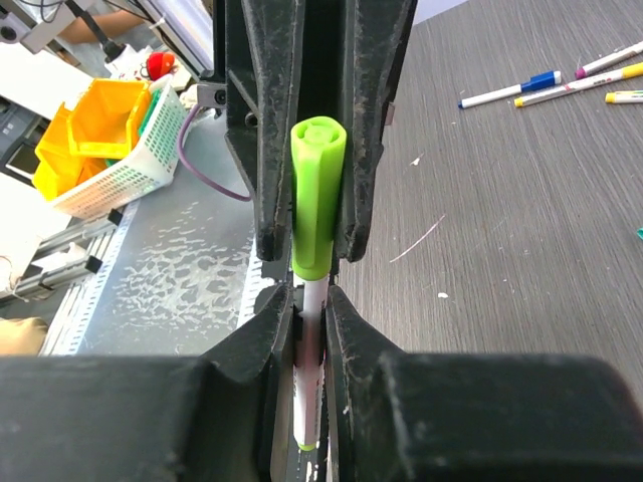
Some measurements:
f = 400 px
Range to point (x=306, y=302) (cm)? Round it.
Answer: 12 cm
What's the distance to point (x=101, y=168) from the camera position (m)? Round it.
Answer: 0.81 m
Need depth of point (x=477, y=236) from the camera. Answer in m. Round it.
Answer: 0.40 m
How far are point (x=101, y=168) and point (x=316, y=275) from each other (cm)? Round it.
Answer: 84 cm
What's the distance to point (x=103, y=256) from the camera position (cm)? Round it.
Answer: 77 cm
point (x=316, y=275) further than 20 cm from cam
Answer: no
